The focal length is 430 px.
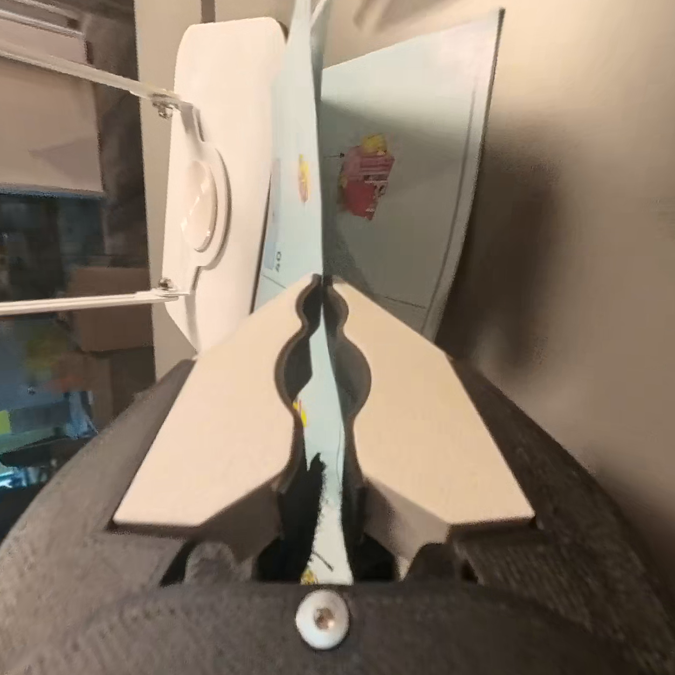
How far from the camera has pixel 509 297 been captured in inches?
5.55

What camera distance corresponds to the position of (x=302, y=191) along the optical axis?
5.42 inches

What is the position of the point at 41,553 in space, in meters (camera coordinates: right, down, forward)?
(-0.041, 0.030, 0.060)

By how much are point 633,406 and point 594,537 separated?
68 mm

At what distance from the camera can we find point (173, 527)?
0.210 feet

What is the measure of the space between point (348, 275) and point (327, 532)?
12.8cm

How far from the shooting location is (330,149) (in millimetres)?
199

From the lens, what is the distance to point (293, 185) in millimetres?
146

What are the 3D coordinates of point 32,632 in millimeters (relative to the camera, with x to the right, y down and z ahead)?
(-37, 35, 53)

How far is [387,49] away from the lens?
16.8cm

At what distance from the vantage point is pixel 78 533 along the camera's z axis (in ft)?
0.206

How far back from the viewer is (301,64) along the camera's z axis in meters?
0.130

